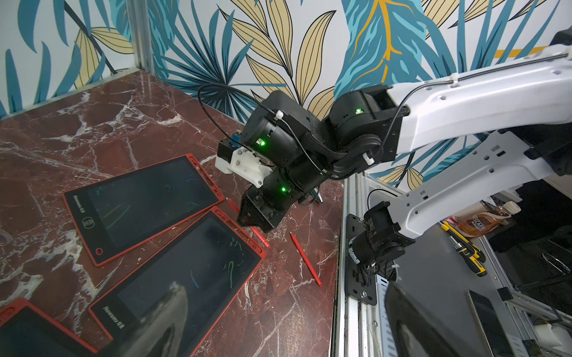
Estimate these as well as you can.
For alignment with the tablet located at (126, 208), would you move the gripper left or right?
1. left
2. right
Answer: 1
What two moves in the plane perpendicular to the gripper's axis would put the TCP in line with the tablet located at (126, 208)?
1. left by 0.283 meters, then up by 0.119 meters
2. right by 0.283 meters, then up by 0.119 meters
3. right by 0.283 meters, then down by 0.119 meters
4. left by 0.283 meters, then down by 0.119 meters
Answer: 4
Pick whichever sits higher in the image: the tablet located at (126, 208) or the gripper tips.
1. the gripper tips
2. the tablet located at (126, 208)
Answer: 2
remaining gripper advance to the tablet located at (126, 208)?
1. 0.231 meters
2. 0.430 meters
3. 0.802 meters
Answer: 1
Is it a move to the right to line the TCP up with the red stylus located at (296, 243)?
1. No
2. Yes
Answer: 2
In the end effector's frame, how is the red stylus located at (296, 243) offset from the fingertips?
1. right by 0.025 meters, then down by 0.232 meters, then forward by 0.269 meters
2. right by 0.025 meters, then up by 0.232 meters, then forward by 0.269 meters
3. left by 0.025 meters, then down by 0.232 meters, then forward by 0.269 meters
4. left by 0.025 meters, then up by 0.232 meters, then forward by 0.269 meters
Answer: 1
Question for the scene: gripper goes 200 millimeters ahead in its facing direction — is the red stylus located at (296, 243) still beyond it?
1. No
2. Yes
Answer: 2
